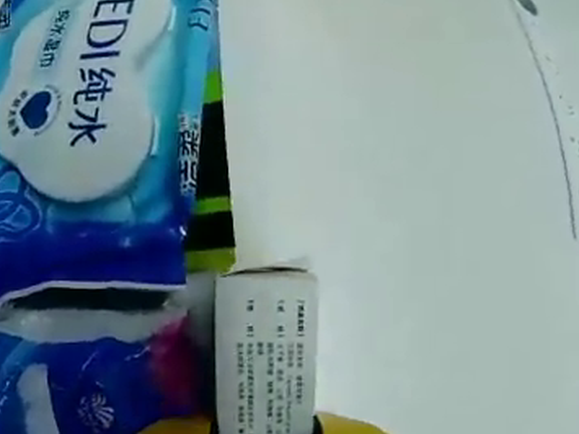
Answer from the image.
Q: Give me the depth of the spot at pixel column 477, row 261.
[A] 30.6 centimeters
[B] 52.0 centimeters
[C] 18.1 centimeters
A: [C]
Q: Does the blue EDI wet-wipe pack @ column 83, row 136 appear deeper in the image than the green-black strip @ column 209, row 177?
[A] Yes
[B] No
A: [B]
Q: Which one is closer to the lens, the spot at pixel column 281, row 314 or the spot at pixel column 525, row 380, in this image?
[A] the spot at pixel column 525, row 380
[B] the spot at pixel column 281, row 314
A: [B]
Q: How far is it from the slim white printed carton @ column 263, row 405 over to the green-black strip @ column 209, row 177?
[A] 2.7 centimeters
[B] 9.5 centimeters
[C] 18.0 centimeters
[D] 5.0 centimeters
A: [B]
